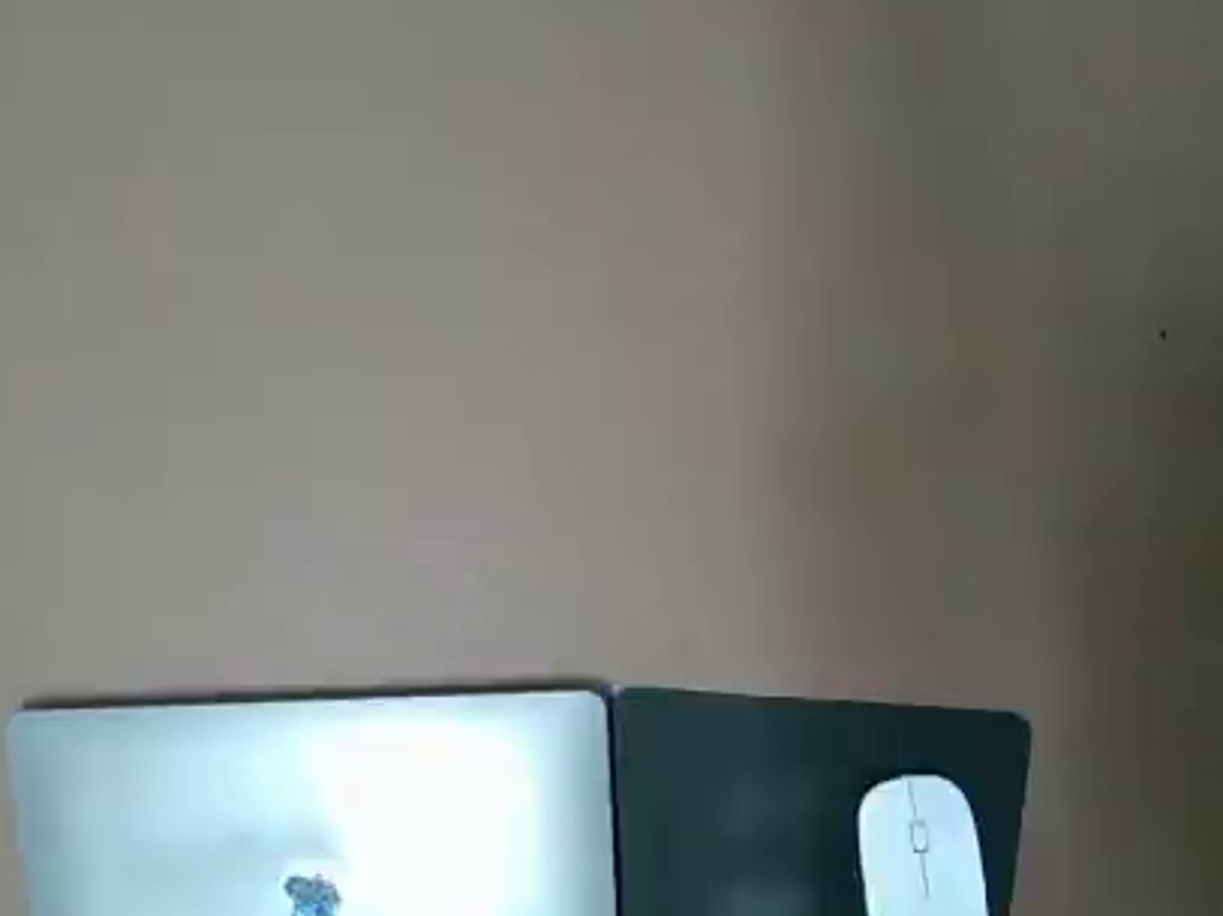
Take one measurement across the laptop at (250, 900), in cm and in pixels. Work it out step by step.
Actual size: about 30.4 cm
Edges: (30, 908), (613, 887)
Apparent size = sqrt((613 - 30)^2 + (908 - 887)^2) = 583 px
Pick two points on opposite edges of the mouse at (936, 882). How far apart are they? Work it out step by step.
Actual size: about 5.6 cm
Edges: (867, 891), (983, 876)
Apparent size = sqrt((983 - 867)^2 + (891 - 876)^2) = 117 px
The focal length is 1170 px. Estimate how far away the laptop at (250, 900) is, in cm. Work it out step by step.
Depth = focal length * actual size / apparent size = 1170 * 30.4 / 583 = 61.0 cm
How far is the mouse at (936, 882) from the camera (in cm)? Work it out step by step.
Depth = focal length * actual size / apparent size = 1170 * 5.6 / 117 = 56.0 cm
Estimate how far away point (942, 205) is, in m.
0.542
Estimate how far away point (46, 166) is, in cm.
55.5
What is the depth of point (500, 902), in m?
0.590
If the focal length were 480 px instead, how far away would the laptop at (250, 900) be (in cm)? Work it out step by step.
Depth = focal length * actual size / apparent size = 480 * 30.4 / 583 = 25.0 cm
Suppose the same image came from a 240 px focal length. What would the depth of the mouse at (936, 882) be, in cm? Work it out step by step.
Depth = focal length * actual size / apparent size = 240 * 5.6 / 117 = 11.5 cm
